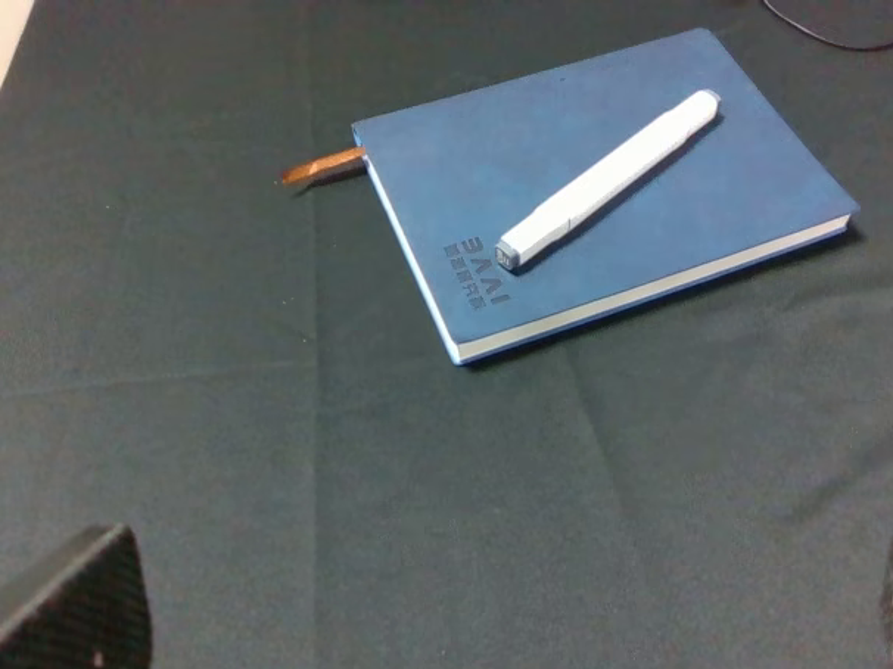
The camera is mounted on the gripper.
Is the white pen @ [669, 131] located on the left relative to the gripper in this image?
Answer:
No
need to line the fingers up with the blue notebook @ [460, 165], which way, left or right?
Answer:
left
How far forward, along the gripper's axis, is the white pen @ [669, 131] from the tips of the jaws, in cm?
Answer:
34.6
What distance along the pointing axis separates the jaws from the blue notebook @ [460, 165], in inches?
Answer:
13.6
